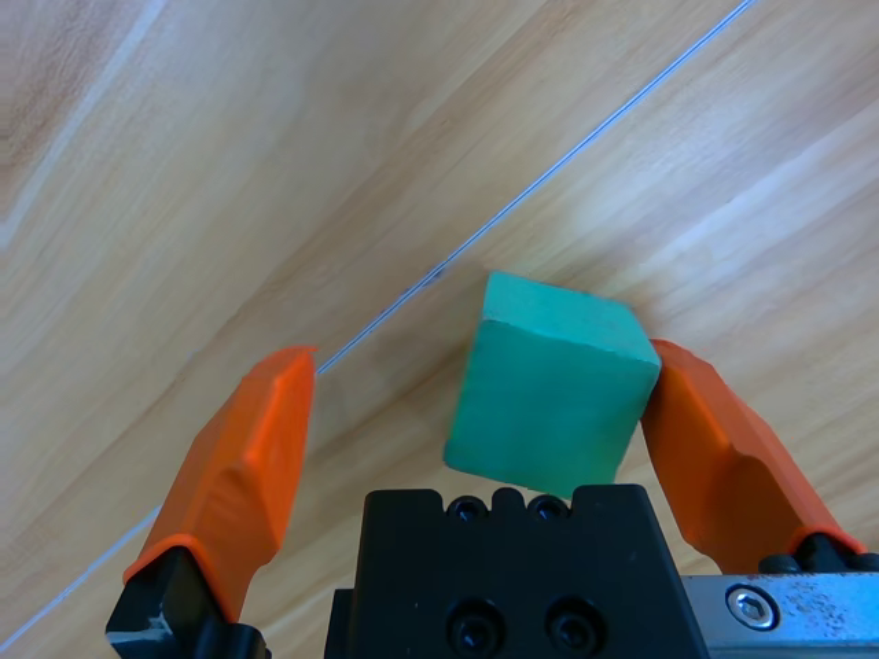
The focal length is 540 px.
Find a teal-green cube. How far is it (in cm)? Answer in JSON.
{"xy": [563, 370], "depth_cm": 11.3}
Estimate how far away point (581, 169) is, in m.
0.141
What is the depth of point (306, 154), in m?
0.148
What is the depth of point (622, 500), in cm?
7.8
